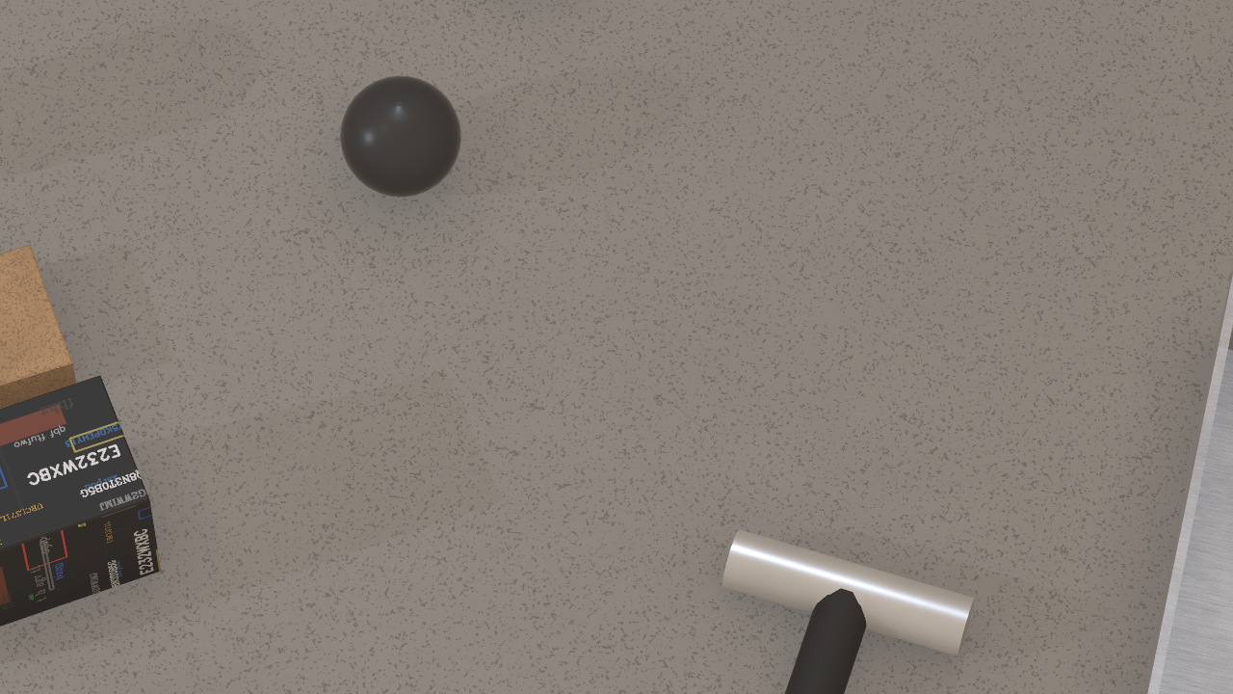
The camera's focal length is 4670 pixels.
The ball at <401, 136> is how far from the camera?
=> I'd estimate 2.16 m.
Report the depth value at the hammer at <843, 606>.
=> Close to 2.07 m.
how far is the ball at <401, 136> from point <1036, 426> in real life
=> I get 0.32 m.
